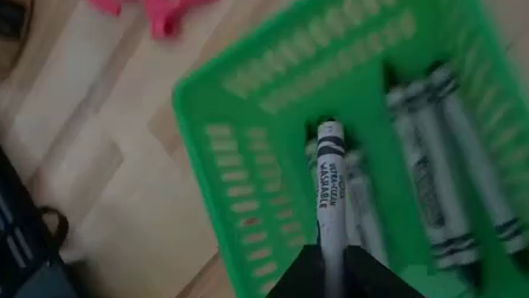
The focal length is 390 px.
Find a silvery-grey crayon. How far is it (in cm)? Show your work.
Location: (458, 119)
Edges: (434, 64), (526, 269)
Span in pixels = √((526 − 434)² + (269 − 64)²) = 225 px
True span ≈ 8.9 cm
Distance = focal length × true span ÷ span in pixels = 390 × 8.9 ÷ 225 = 15.4 cm
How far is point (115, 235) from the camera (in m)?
0.26
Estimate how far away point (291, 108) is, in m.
0.18
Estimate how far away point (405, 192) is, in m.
0.17
